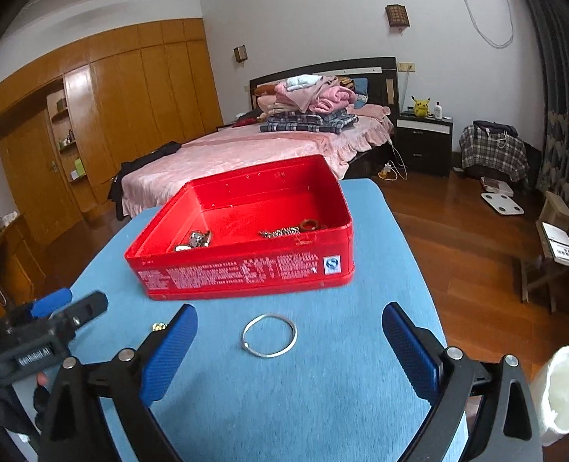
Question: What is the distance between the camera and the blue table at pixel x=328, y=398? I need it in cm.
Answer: About 13.3 cm.

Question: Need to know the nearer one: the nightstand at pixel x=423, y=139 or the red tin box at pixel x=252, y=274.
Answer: The red tin box, by the look of it.

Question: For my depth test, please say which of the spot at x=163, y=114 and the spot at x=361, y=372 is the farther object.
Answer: The spot at x=163, y=114 is the more distant one.

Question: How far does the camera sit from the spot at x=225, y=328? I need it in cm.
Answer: The camera is 20.3 cm from the spot at x=225, y=328.

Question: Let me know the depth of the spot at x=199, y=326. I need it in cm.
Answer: I'd say 20.9 cm.

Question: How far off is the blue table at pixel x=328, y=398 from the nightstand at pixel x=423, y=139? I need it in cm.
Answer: Around 196.3 cm.

